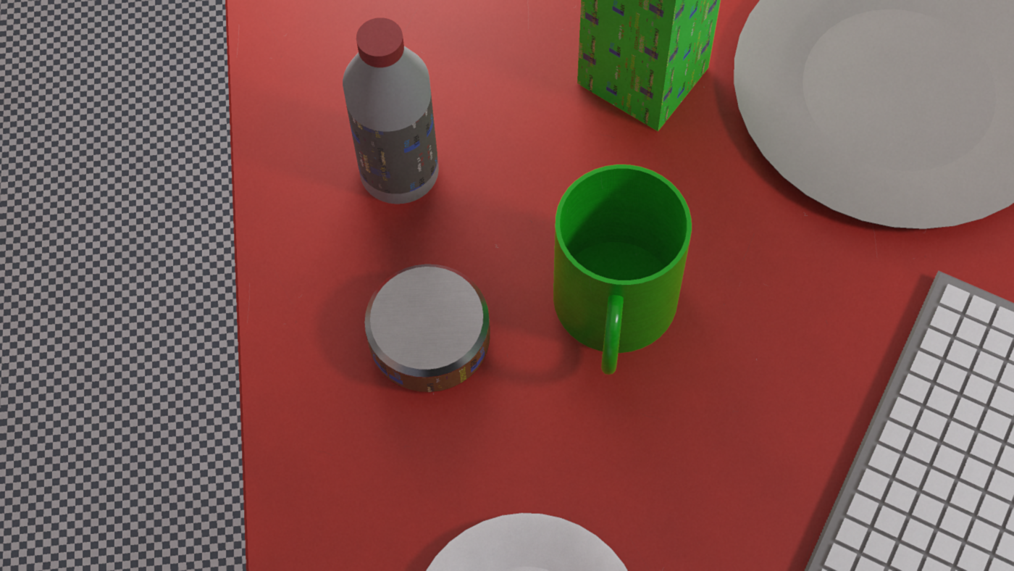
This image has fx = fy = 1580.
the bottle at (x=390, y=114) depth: 104.7 centimeters
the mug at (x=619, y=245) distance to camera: 113.2 centimeters
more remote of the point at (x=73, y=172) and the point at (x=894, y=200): the point at (x=73, y=172)
